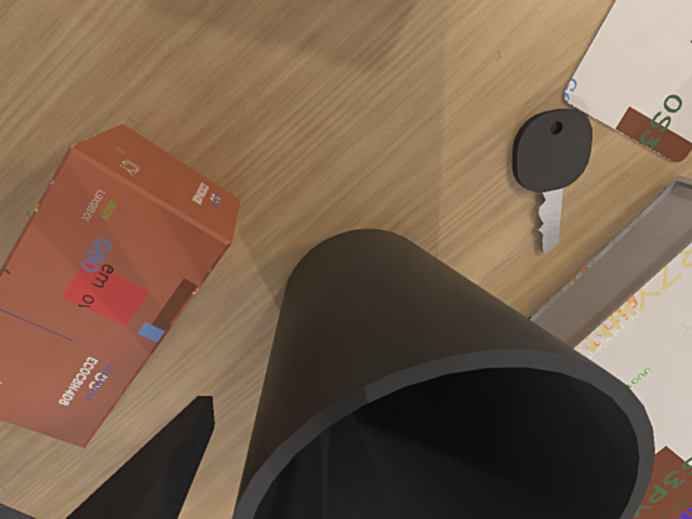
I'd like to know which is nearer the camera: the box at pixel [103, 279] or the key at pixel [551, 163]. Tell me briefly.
Looks like the box.
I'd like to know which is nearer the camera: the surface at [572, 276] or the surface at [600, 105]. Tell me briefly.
Looks like the surface at [600, 105].
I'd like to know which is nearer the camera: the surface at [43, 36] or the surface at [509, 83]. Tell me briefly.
Looks like the surface at [43, 36].
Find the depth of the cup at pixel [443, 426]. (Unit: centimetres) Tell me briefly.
12.4 centimeters.
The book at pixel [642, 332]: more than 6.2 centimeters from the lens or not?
Yep
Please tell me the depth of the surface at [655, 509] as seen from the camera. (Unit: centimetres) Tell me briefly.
Depth: 18.8 centimeters.
